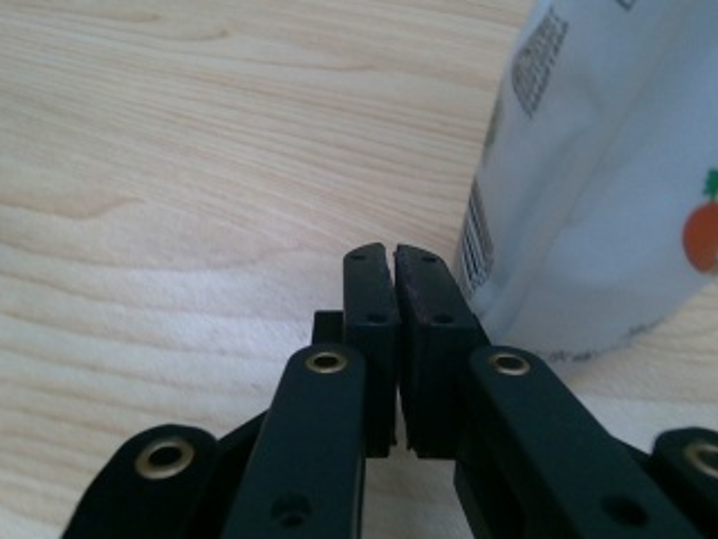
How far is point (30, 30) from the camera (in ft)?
0.66

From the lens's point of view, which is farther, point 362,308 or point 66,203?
point 66,203

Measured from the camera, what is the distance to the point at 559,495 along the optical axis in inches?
1.91

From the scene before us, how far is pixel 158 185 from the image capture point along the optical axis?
15.5 centimetres

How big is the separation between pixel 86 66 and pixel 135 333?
0.409 feet

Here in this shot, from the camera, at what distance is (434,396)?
0.254 feet

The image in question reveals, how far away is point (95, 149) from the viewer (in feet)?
0.53

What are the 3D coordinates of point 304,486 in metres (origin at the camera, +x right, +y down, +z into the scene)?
(-0.006, 0.022, 0.050)

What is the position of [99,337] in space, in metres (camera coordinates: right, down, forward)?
(-0.067, 0.018, 0.124)

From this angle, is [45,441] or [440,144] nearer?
[45,441]

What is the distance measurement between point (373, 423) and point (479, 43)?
0.618ft

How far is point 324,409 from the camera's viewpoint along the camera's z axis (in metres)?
0.06

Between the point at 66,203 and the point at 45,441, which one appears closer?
the point at 45,441

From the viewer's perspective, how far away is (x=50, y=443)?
10.9 cm

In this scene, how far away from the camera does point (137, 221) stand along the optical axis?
146 mm

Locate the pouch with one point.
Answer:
(636, 169)

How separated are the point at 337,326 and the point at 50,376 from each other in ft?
0.26

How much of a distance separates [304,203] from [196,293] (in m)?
0.04
